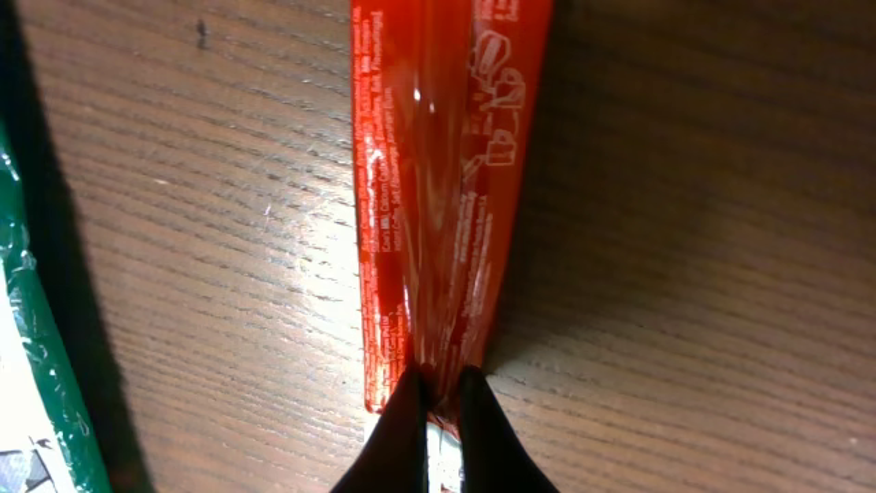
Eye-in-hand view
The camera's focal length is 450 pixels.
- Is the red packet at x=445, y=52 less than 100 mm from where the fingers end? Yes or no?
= Yes
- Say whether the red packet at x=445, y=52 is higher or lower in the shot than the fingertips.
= Higher
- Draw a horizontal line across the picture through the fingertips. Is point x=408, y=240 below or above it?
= Above
